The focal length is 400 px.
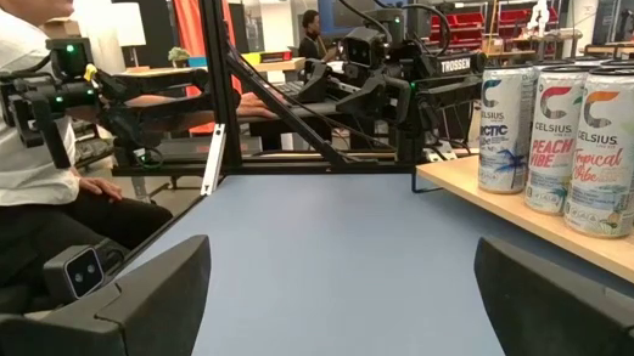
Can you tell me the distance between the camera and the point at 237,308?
419mm

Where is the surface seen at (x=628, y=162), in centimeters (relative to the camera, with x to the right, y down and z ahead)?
(28.3, -1.4, 35.8)

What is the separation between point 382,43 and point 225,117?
1.085ft

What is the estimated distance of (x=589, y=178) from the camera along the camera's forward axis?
37.5 cm

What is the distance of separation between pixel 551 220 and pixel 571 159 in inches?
2.84

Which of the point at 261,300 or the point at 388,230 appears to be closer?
the point at 261,300

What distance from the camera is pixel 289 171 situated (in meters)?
0.856

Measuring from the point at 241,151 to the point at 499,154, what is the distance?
0.500 metres

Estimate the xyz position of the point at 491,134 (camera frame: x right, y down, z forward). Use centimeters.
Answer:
(22.6, -5.7, 51.5)

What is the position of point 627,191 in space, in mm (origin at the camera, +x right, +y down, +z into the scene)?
(292, 13, 370)

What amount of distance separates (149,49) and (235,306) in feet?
12.663

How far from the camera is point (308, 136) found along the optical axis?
0.795 m

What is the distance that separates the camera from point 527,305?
0.274 feet

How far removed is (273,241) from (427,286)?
22.6cm

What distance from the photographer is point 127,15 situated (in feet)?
11.584

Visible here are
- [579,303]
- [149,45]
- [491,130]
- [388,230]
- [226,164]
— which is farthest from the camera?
[149,45]

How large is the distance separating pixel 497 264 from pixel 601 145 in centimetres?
34.4

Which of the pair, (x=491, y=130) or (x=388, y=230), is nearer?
(x=491, y=130)

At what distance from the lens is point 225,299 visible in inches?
17.11

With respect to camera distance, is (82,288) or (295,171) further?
(295,171)

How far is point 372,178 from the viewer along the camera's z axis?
2.619 feet

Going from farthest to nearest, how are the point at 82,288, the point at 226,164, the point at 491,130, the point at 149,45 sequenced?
the point at 149,45 > the point at 226,164 > the point at 491,130 > the point at 82,288

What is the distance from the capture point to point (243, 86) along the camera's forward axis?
2.682 feet
